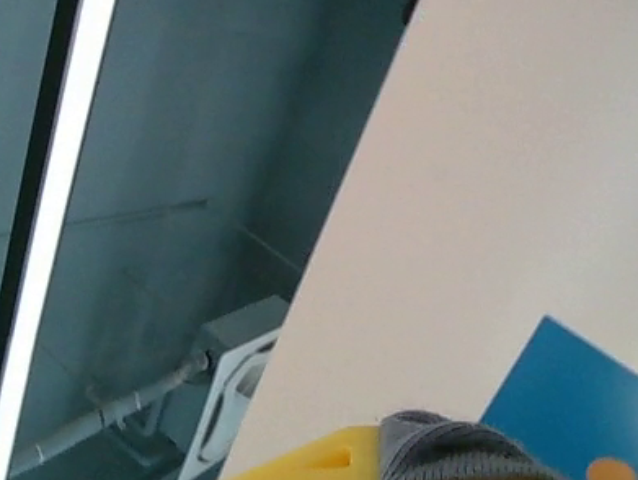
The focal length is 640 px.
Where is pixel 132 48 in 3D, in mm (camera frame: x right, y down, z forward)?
(-772, -802, 2739)

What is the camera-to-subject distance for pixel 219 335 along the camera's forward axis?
3315 mm

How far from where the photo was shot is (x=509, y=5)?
411mm

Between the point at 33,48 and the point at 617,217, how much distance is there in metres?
2.56

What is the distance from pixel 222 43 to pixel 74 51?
1.65m

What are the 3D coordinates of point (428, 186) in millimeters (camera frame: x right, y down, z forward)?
(81, -39, 467)

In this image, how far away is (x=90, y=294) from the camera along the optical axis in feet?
10.86

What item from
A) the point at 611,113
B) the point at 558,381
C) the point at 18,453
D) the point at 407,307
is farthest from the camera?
the point at 18,453

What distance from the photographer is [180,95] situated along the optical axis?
3.04 meters

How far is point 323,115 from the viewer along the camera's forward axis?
340.9 centimetres

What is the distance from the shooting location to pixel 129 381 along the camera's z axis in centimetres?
354.8

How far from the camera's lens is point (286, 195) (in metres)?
3.62

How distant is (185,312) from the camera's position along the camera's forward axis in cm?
380.4

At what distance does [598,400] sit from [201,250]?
3.40 meters

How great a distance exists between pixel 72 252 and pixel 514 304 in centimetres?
295.0

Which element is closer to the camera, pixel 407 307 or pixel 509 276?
pixel 509 276

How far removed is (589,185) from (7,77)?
255.0 cm

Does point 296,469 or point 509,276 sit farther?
point 509,276

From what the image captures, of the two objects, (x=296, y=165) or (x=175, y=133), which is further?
(x=296, y=165)

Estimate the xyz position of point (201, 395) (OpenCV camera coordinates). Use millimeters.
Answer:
(-591, 792, 3336)

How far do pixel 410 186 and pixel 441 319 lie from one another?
0.10 m

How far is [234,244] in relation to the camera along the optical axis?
151.52 inches

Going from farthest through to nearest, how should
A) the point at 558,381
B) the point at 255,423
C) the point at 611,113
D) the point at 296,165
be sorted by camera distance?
the point at 296,165 > the point at 255,423 > the point at 558,381 > the point at 611,113
